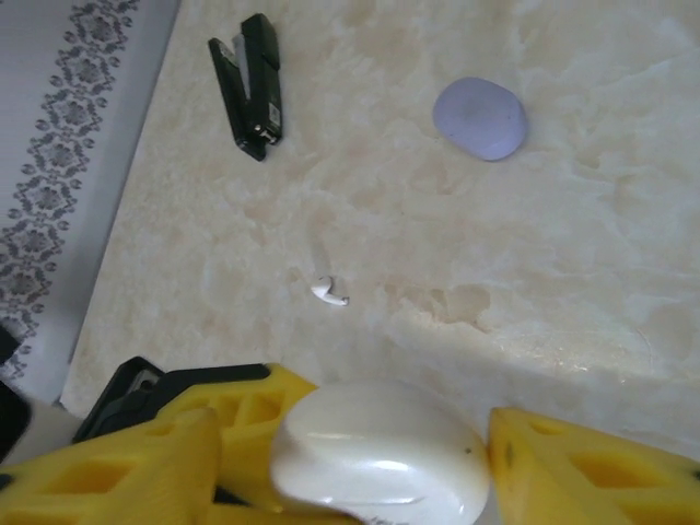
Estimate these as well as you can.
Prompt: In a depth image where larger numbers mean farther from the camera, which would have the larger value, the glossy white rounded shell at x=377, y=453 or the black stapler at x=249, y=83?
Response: The black stapler.

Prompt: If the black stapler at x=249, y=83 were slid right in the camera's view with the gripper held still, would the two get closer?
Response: Yes.

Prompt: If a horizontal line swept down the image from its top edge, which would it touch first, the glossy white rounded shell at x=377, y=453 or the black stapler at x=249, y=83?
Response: The black stapler.

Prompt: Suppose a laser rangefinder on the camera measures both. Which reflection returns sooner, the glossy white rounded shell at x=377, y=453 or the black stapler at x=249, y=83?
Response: The glossy white rounded shell.

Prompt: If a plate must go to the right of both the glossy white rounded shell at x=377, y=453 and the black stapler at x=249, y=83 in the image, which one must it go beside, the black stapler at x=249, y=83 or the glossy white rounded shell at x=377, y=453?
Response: The glossy white rounded shell.

